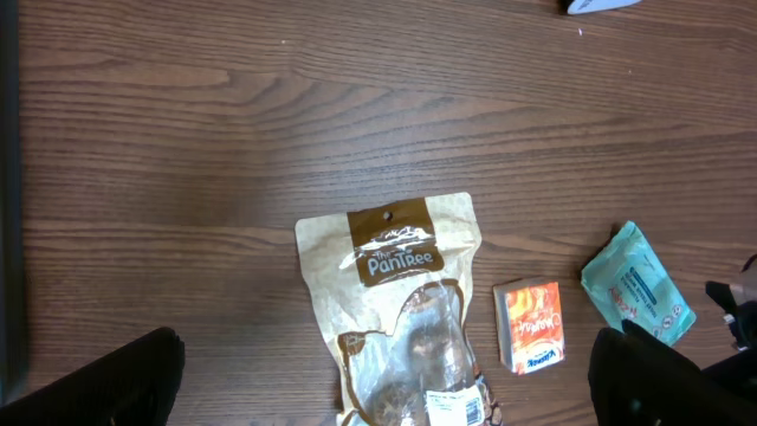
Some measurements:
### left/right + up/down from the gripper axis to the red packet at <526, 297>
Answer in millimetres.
Right 128 millimetres, down 139 millimetres.

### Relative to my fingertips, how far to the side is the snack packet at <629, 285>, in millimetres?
Right 232 millimetres.

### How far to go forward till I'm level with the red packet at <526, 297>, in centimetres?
19.6 centimetres.

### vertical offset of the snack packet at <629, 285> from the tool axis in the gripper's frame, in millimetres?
Down 143 millimetres.

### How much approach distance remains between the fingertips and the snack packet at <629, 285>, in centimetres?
21.8 centimetres.

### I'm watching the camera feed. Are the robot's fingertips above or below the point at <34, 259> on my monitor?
Below.

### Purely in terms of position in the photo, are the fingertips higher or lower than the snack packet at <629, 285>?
Lower.

